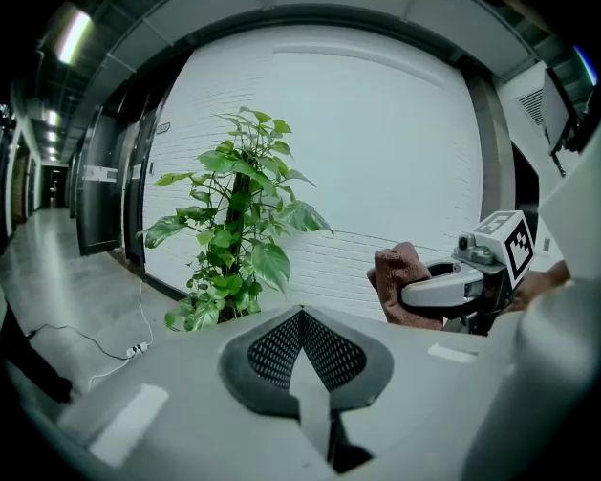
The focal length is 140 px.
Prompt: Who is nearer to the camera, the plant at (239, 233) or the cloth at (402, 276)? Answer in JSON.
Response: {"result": "cloth"}

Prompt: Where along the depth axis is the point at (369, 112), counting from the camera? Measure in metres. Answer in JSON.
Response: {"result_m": 0.777}

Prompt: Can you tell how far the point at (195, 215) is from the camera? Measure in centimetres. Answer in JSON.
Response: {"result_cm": 56.8}

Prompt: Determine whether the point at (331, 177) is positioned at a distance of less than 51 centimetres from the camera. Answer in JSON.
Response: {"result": false}

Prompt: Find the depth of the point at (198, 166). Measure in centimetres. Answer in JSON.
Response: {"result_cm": 99.5}

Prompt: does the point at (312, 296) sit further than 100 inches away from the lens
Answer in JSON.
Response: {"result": false}

